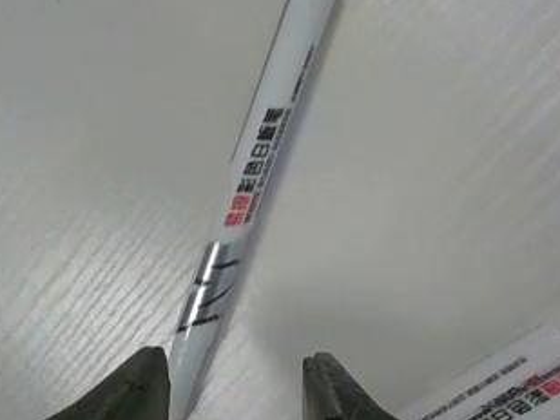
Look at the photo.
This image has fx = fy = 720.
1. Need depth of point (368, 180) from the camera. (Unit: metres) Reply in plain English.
The range from the camera to point (368, 180) is 0.172 metres.
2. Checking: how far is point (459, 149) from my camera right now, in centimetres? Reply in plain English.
The camera is separated from point (459, 149) by 16.8 centimetres.
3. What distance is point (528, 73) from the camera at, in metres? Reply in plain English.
From the viewpoint of this photo, point (528, 73) is 0.165 metres away.
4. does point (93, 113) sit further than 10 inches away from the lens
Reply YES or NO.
NO
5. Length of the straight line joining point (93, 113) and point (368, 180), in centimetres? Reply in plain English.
The distance from point (93, 113) to point (368, 180) is 7.4 centimetres.
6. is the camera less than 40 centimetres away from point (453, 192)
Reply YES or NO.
YES
